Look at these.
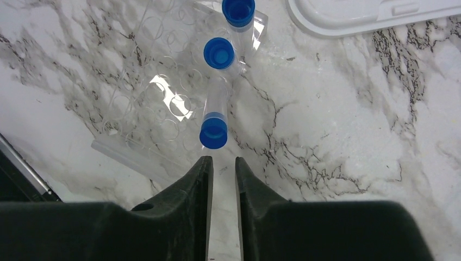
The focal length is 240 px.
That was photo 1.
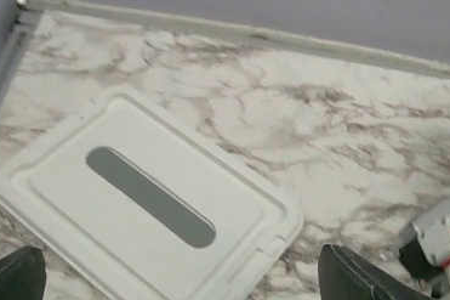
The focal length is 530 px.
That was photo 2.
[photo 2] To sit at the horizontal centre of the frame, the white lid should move right.
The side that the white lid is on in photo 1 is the right.
